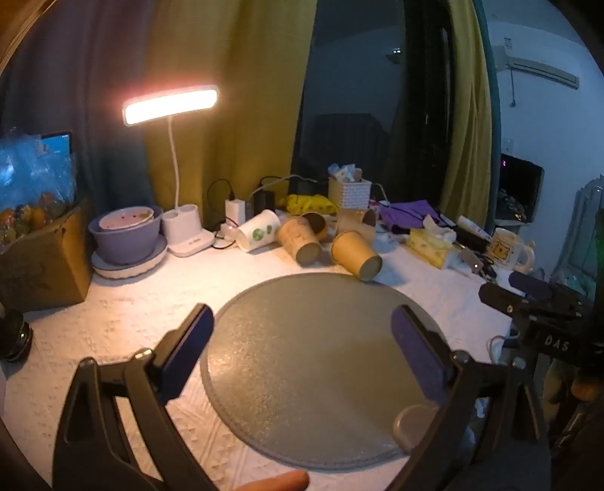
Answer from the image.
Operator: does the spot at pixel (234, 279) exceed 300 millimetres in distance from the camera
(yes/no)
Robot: yes
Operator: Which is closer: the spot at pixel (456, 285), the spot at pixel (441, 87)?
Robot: spot at pixel (456, 285)
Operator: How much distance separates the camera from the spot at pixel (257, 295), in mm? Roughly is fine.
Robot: 346
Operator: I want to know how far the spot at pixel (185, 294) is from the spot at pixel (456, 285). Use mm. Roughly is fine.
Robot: 517
